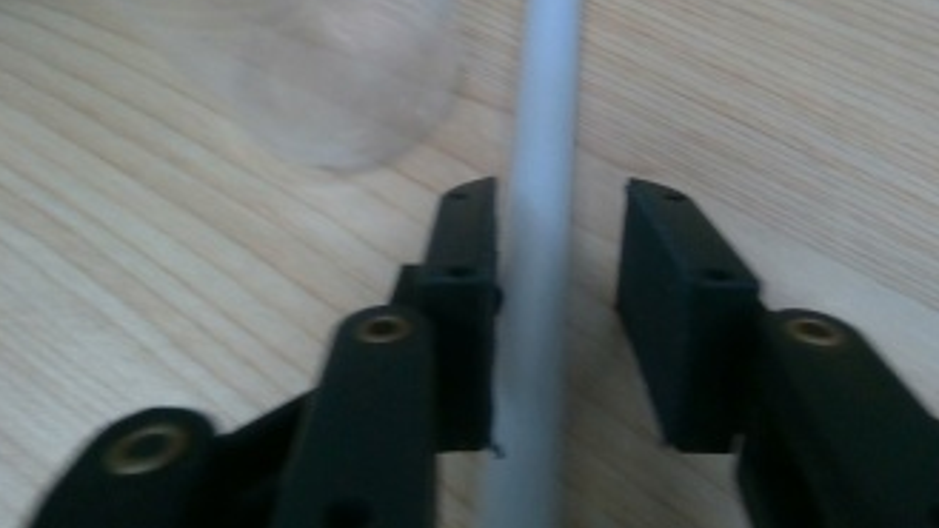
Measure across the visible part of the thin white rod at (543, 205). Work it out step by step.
True span ≈ 1.1 cm
Edges: (505, 204), (571, 207)
Span in the image = √((571 − 505)² + (207 − 204)²) = 66 px
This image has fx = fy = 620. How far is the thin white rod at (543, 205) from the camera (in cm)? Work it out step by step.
Distance = focal length × true span / span in the image = 620 × 1.1 / 66 = 10.3 cm
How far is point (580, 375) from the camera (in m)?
0.103
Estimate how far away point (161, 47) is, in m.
0.141
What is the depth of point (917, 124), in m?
0.128
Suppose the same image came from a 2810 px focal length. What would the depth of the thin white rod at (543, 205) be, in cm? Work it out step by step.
Distance = focal length × true span / span in the image = 2810 × 1.1 / 66 = 46.8 cm
